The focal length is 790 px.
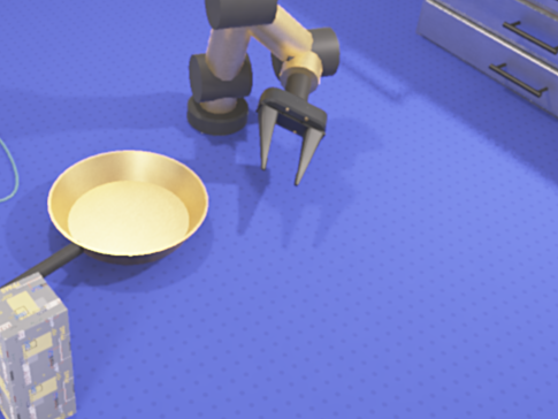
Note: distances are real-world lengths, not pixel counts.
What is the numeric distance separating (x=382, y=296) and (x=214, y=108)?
45.9 centimetres

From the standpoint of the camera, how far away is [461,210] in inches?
51.69

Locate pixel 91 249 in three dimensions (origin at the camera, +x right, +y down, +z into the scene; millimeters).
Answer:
(-262, 56, 1084)

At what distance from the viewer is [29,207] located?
3.928 ft

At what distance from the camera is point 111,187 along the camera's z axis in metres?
1.25

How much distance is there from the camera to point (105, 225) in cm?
118.3

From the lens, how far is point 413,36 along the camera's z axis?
1749 millimetres

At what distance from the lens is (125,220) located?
119.6 centimetres

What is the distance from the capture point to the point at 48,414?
0.90 m

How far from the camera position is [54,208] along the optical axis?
1.15m

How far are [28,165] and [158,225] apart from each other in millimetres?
264

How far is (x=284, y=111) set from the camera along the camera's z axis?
1.23 meters

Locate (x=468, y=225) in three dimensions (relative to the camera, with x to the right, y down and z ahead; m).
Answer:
(0.296, 0.024, 1.287)

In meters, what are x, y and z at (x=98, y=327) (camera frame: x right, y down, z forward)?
(-0.240, 0.158, 1.039)
